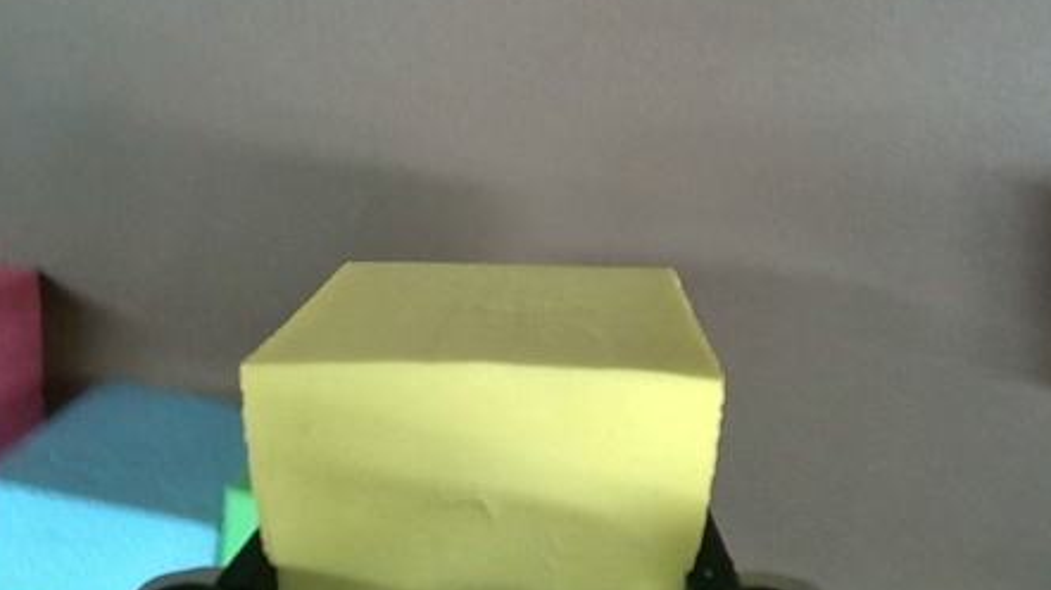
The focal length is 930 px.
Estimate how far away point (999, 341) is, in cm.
25.6
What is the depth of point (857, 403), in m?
0.261
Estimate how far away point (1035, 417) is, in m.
0.259
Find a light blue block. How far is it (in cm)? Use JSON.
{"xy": [103, 505], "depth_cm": 21.4}
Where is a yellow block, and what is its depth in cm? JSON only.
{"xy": [483, 443], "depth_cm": 11.9}
